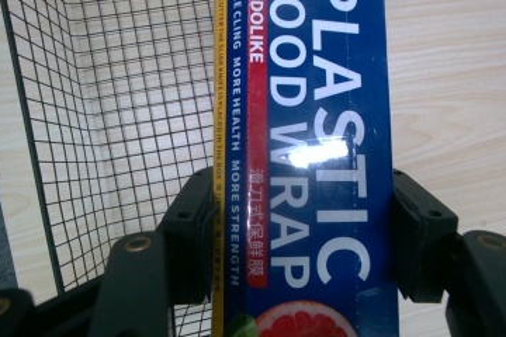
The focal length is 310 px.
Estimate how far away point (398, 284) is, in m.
0.080
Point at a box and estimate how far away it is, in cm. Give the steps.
Pixel: (302, 186)
Edge pixels: (214, 167), (391, 167)
Span in the image = 391 - 214 = 177 px
Physical span: about 4.9 cm
Depth = focal length * physical span / span in the image = 310 * 4.9 / 177 = 8.6 cm
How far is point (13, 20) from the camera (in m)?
0.242
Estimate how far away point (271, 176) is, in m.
0.079
